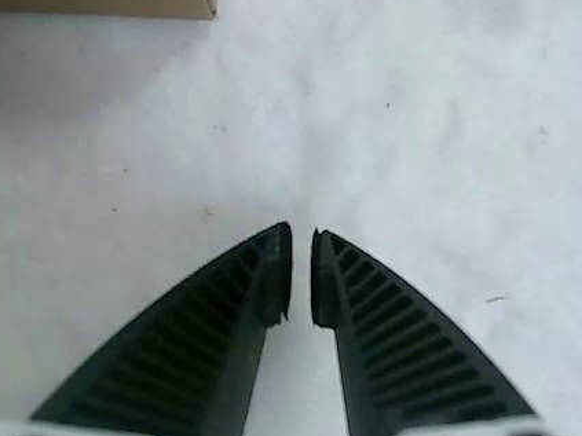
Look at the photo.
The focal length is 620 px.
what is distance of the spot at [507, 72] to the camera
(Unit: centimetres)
15.2 centimetres

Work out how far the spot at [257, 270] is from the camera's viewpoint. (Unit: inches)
4.8 inches

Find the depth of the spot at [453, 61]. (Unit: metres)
0.152 metres

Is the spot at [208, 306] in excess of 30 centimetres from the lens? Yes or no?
No

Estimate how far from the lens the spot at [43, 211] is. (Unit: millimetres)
151 millimetres

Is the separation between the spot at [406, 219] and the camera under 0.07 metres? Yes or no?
No

